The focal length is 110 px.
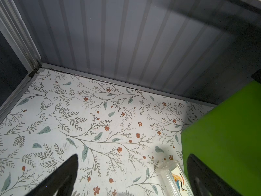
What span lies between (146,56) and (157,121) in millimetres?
229

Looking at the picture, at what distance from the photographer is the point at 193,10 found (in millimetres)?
280

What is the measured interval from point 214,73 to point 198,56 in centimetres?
11.8

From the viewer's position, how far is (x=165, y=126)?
41.2 cm

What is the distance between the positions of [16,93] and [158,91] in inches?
21.88

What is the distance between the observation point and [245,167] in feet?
0.629

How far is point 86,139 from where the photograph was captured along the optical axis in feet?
1.081

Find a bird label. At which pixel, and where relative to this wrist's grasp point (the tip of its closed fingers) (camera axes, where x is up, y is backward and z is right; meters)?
[173,176], offset (-0.135, -0.182, 0.109)

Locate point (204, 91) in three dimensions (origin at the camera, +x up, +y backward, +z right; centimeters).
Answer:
(3.0, -50.6, 34.6)

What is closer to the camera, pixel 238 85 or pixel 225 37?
pixel 225 37

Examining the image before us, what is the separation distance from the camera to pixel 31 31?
0.371 metres

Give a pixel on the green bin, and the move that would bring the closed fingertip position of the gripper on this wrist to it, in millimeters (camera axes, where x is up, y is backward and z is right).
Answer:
(238,135), offset (-19, -122, 215)

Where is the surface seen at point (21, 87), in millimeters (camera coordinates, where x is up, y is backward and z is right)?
(37, -414, -406)

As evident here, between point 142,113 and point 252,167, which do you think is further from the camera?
point 142,113

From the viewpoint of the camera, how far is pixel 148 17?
30.3cm

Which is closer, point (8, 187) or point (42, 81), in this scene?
point (8, 187)

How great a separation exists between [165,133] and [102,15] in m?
0.405

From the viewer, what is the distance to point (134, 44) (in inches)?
14.48

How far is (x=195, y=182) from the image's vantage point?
0.267ft
